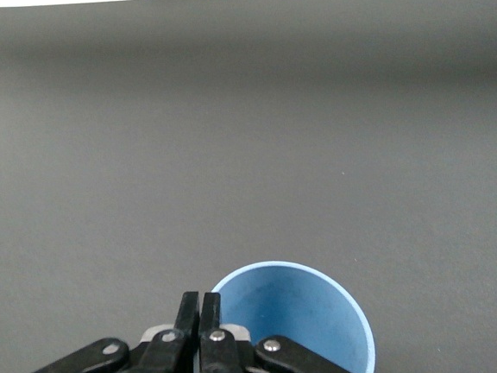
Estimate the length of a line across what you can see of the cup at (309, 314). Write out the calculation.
Actual span ≈ 7.3 cm
Edge pixels: (216, 285), (373, 335)
Apparent span = √((373 − 216)² + (335 − 285)²) = 165 px
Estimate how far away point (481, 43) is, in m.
0.40
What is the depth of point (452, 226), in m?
0.29
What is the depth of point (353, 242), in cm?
28.9
